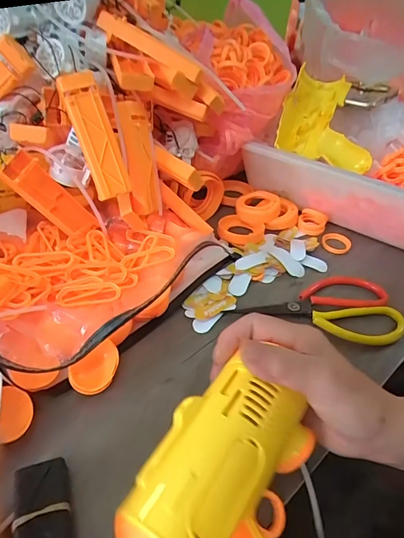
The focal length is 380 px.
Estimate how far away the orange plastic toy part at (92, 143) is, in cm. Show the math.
Edges: (72, 73), (117, 196)
Real span ≈ 12.1 cm
Span in pixels = √((117 - 72)² + (196 - 73)²) = 131 px
Distance = focal length · real span / span in pixels = 380 · 12.1 / 131 = 35.1 cm
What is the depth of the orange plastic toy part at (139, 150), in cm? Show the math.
Edges: (131, 100), (150, 214)
Real span ≈ 12.0 cm
Span in pixels = √((150 - 131)² + (214 - 100)²) = 116 px
Distance = focal length · real span / span in pixels = 380 · 12.0 / 116 = 39.3 cm
